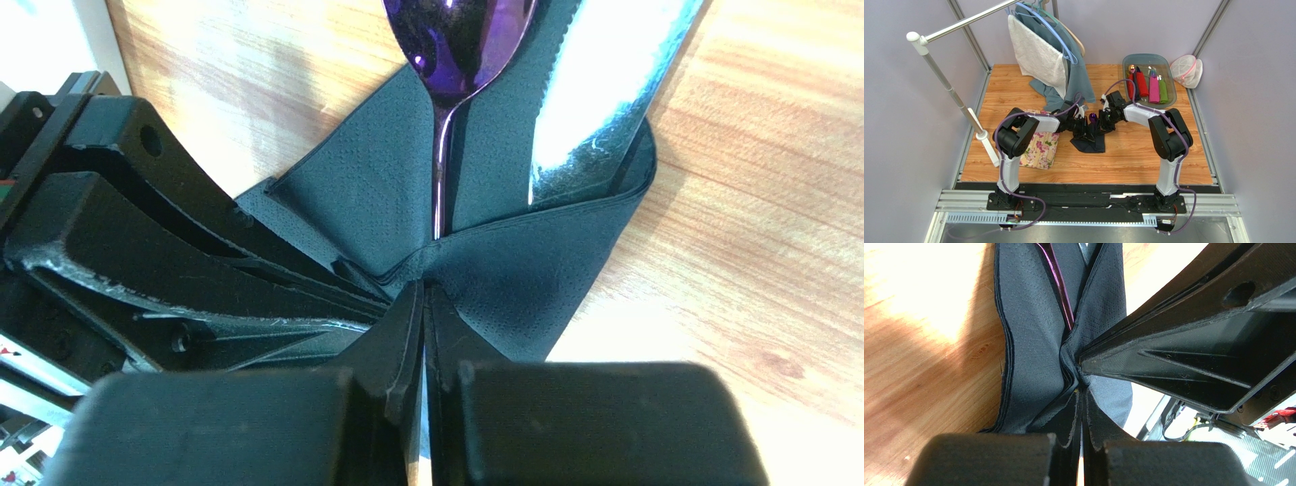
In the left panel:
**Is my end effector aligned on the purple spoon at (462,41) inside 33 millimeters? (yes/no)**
no

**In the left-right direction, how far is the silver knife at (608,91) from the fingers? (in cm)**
3.9 centimeters right

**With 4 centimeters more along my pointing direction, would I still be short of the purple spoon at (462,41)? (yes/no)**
no

